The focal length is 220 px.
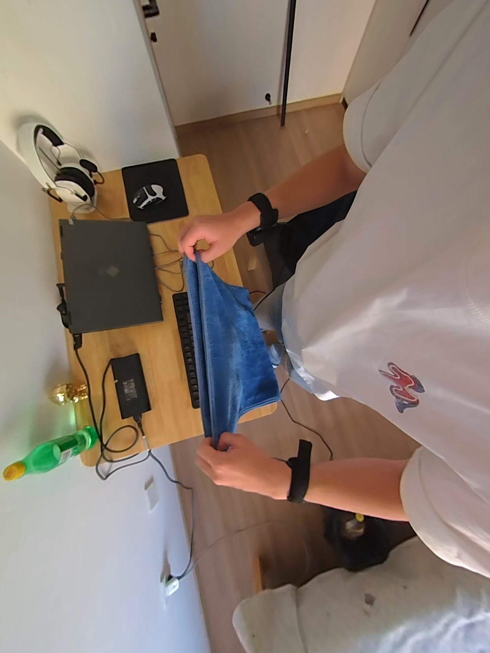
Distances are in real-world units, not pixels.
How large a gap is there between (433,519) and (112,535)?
1462 millimetres

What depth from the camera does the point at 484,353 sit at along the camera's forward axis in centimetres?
17.2

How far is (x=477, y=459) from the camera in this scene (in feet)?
0.65

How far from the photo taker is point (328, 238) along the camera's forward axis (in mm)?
415

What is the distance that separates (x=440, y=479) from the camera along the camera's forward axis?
25.1 centimetres

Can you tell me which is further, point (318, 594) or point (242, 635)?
point (318, 594)

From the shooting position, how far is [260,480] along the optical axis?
1.150 ft

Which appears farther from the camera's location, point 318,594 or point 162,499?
point 162,499

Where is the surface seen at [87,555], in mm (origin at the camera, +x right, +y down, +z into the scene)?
(-720, 1050, 1011)

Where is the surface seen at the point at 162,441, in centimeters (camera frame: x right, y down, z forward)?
(-24.4, 34.2, 65.5)

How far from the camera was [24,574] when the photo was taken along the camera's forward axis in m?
0.87

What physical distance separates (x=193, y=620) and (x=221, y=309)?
5.359ft

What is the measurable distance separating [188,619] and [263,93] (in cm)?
349.8

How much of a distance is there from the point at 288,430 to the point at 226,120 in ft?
8.10

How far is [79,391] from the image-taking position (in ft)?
2.21

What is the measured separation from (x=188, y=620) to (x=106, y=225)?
1.80 metres

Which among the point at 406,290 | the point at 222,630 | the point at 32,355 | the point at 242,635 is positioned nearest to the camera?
the point at 406,290

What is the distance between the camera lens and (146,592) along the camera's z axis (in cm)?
103.2

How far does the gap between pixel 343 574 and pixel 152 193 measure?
5.626ft

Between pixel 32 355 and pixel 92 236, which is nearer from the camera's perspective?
pixel 32 355

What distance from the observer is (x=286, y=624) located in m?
0.83

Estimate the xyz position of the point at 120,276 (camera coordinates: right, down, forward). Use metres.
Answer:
(-0.396, -0.157, 0.701)

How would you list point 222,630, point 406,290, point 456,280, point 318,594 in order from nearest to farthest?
point 456,280 < point 406,290 < point 318,594 < point 222,630
